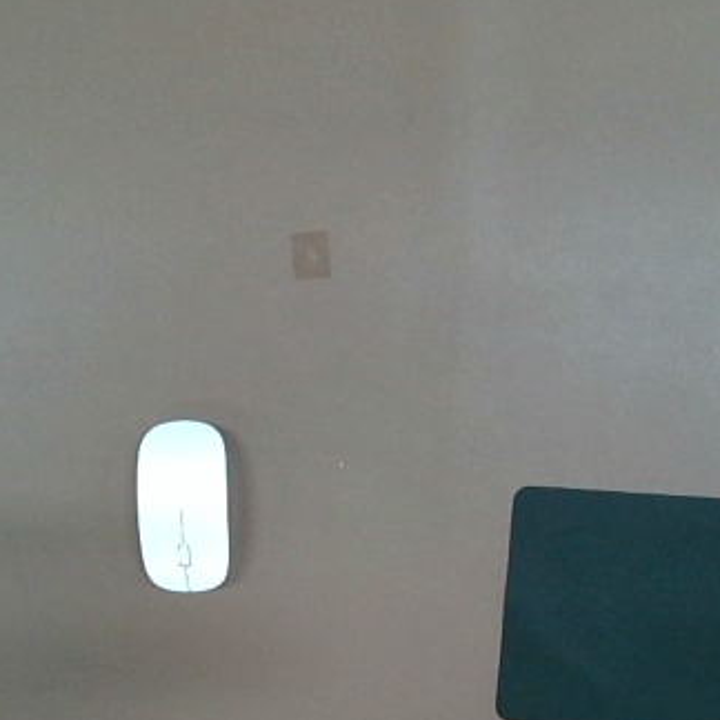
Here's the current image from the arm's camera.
Input: What's the actual width across the mouse near 183,505?
(A) 3 cm
(B) 1 cm
(C) 6 cm
Output: C
Input: Report the longest visible dimension of the mouse near 183,505.
(A) 4 cm
(B) 2 cm
(C) 6 cm
(D) 11 cm
Output: D
